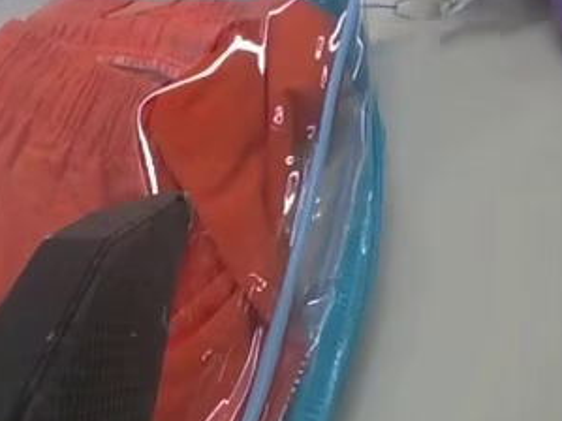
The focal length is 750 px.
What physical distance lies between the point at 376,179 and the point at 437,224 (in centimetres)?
2.4

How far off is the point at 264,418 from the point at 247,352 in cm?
1.8

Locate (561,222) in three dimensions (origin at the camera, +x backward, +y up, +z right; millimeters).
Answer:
(-213, -4, 83)

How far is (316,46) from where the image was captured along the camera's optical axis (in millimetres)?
235

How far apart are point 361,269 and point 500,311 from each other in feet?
0.135

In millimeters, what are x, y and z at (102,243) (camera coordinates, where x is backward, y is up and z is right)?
(-79, -3, -18)

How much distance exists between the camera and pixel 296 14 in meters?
0.240

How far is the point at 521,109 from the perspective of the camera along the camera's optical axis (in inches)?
9.17

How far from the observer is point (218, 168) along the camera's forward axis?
22.5 centimetres

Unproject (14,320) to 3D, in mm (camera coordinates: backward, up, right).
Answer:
(-70, -10, -23)

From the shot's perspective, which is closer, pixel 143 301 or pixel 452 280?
pixel 143 301

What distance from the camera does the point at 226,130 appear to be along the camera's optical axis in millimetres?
229

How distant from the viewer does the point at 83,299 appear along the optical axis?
0.072 metres

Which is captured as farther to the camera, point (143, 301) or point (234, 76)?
point (234, 76)

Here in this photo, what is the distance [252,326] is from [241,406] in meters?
0.021

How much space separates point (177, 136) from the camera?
0.230 meters

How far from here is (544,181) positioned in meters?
0.220

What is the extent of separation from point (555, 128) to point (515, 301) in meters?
0.060

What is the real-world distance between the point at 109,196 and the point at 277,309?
2.45 inches

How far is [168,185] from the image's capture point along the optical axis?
0.225m

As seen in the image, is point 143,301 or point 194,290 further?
point 194,290
